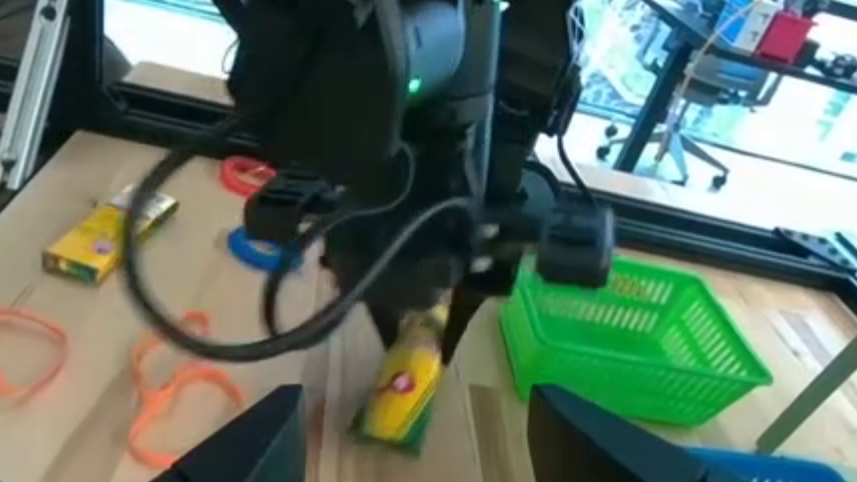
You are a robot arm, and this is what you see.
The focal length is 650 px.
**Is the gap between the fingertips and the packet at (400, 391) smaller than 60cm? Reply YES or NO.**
YES

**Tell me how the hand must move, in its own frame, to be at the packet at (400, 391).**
right 0.6cm / down 11.1cm / forward 20.5cm

